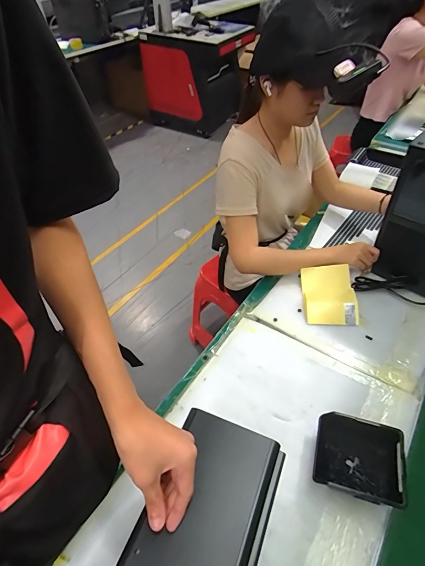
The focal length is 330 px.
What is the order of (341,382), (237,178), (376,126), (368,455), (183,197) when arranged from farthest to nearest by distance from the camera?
(183,197) > (376,126) > (237,178) > (341,382) > (368,455)

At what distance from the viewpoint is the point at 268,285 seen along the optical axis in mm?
894

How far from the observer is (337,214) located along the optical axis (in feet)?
3.617

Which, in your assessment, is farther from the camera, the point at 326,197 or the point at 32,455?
the point at 326,197

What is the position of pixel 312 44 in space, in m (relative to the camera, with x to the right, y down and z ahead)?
(0.205, -0.489, 0.675)

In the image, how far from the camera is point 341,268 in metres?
0.857

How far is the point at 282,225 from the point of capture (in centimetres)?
101.4

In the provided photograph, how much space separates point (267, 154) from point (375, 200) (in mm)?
374

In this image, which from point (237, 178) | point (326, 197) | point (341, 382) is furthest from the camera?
point (326, 197)

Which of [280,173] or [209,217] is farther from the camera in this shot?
[209,217]

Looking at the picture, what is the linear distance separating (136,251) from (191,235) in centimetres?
39.8

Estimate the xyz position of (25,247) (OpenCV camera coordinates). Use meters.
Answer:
(-0.149, -0.028, 0.262)

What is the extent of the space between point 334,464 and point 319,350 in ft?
0.787

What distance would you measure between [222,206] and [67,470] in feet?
2.295

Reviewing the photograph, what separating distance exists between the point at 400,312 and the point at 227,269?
0.538m

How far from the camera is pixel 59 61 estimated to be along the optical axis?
24.8 centimetres

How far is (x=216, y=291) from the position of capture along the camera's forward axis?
4.258 feet

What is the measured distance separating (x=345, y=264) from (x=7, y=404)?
78.4 centimetres

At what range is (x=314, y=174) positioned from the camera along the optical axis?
1.054m

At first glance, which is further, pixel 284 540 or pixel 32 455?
pixel 284 540

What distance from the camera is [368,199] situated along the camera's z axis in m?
1.003

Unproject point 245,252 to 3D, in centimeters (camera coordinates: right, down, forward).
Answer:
(8.9, -8.2, 88.4)

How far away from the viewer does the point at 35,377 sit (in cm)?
30.3
